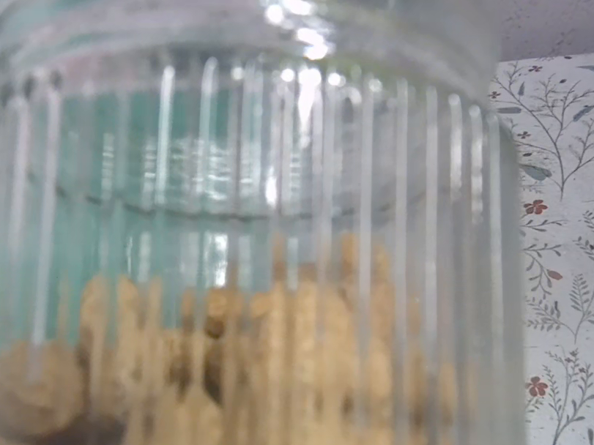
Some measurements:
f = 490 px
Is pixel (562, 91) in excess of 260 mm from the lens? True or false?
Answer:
true
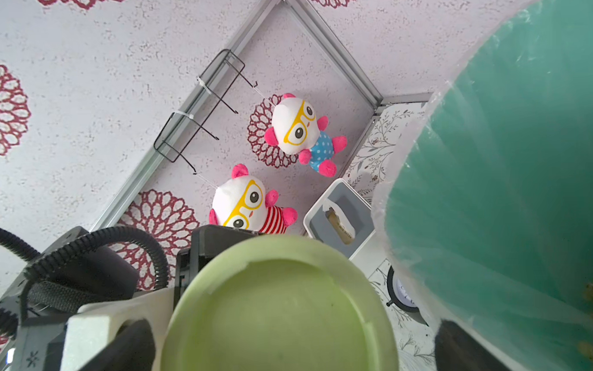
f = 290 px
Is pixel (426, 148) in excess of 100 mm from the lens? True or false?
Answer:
true
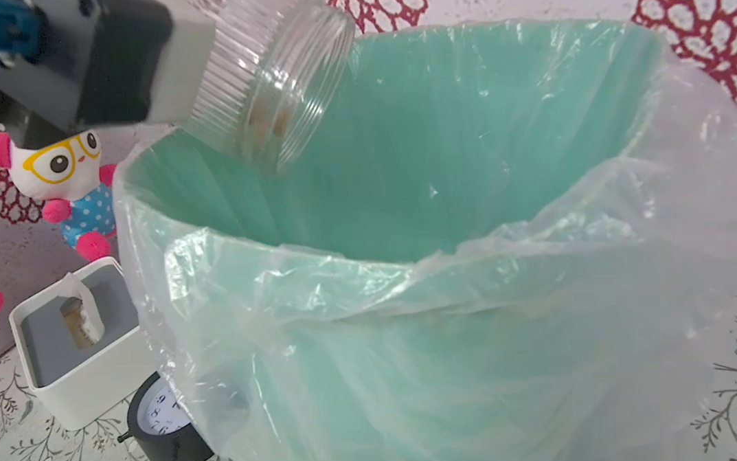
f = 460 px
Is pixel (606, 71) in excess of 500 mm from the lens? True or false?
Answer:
false
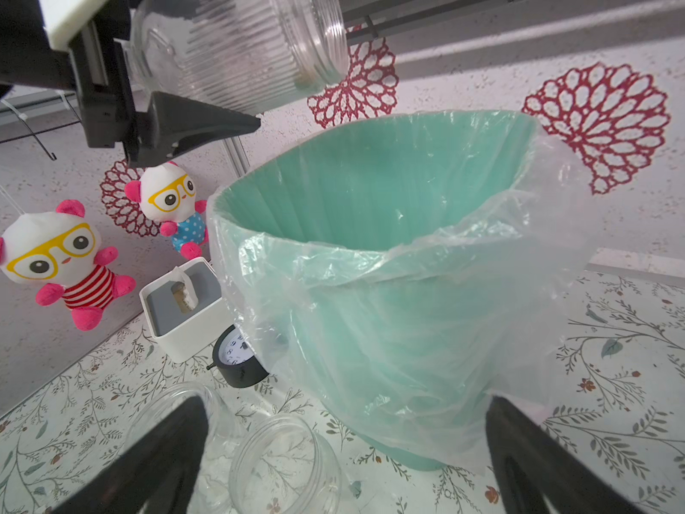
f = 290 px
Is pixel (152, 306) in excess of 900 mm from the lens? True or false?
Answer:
false
